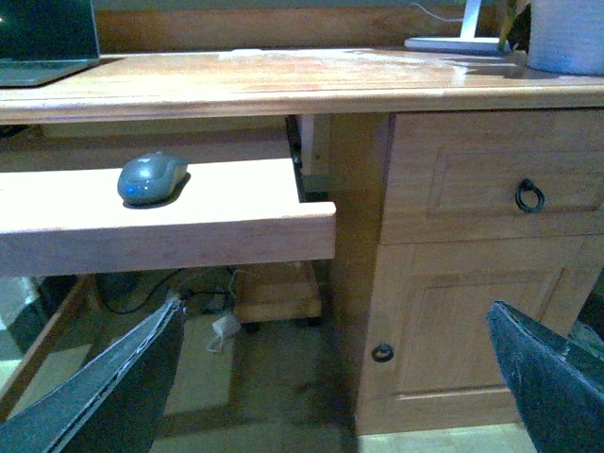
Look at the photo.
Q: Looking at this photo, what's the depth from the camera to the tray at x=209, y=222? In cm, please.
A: I'd estimate 31.0 centimetres.
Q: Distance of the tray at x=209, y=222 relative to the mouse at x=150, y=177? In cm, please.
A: Roughly 8.9 centimetres.
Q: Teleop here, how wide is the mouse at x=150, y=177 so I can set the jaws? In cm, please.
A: Somewhere near 6.0 centimetres.
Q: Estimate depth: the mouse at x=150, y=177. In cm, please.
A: About 35.2 centimetres from the camera.
